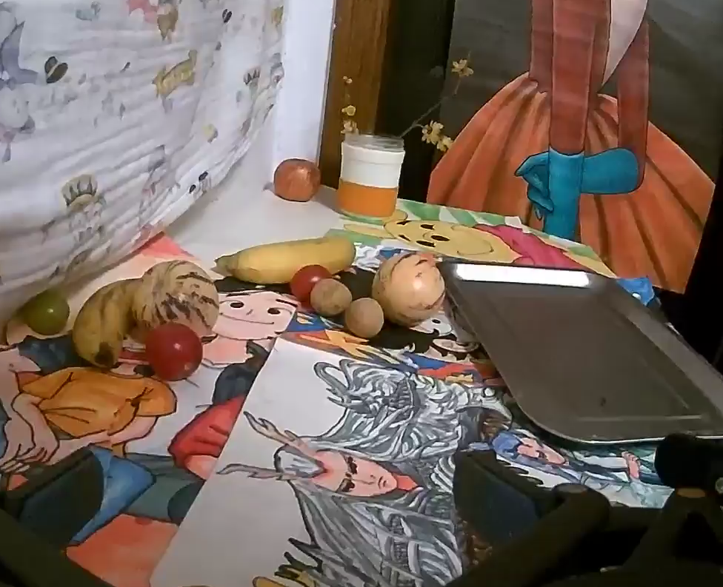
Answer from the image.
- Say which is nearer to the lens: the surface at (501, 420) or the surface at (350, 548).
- The surface at (350, 548)
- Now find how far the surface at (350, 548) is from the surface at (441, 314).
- 27.7 cm
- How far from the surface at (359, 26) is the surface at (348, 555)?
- 72.4 cm
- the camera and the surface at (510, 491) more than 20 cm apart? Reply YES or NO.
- NO
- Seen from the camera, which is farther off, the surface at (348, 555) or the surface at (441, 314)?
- The surface at (441, 314)
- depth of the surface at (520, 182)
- 99.3 cm
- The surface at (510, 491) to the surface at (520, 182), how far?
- 95.8 cm
